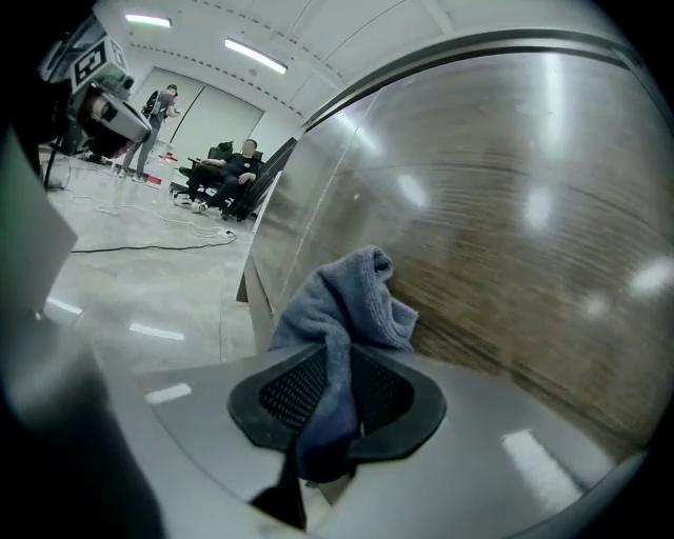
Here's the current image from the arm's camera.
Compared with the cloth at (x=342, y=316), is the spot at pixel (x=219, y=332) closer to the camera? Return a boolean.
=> false
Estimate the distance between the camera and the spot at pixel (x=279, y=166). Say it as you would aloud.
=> two hundred twenty-three centimetres
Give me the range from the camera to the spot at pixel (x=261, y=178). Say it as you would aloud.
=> two hundred fifteen centimetres
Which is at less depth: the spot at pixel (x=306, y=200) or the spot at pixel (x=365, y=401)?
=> the spot at pixel (x=365, y=401)
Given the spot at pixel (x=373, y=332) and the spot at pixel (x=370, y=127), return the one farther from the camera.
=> the spot at pixel (x=370, y=127)
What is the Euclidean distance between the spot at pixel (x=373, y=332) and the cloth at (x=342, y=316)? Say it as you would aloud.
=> two centimetres
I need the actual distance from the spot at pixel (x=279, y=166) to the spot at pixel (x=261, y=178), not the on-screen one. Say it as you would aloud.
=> thirty-five centimetres
